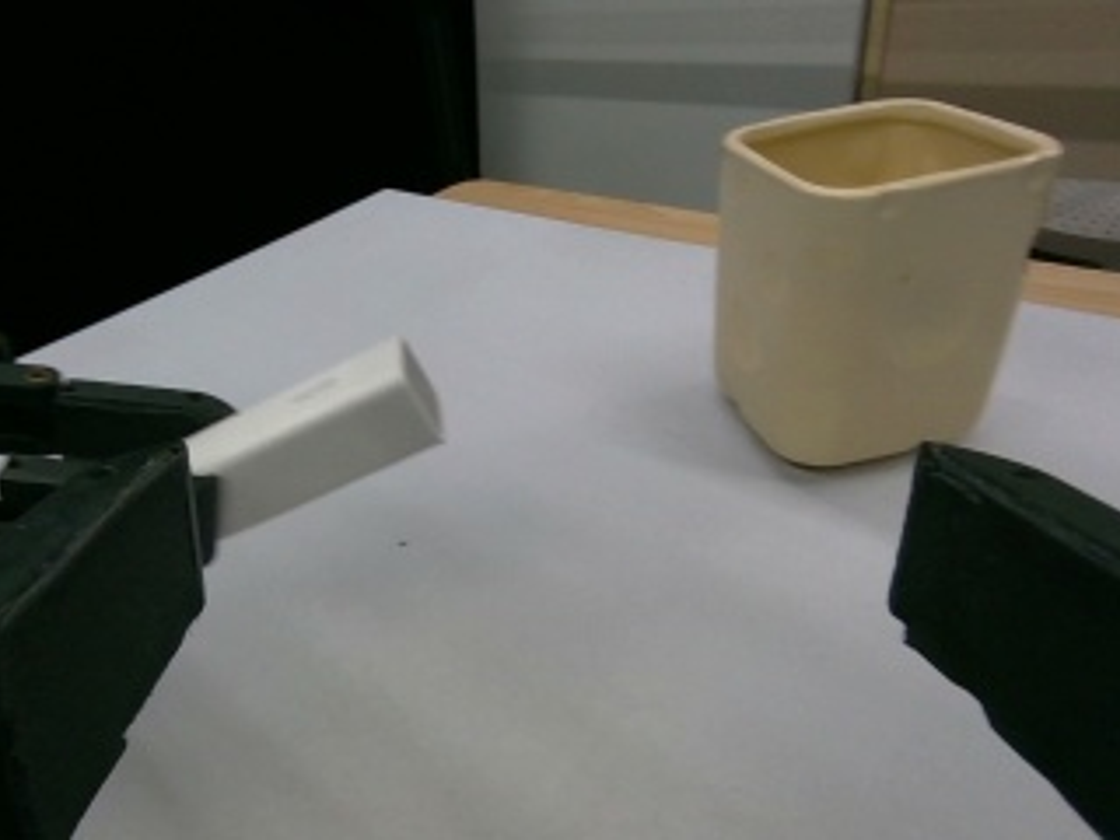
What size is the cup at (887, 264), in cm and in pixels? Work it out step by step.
Actual size ≈ 13.2 cm
Opposite edges: (880, 456), (894, 99)
Size in the image = √((894 − 880)² + (456 − 99)²) = 357 px
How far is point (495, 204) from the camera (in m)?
0.629
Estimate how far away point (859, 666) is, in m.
0.214
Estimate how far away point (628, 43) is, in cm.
149.5
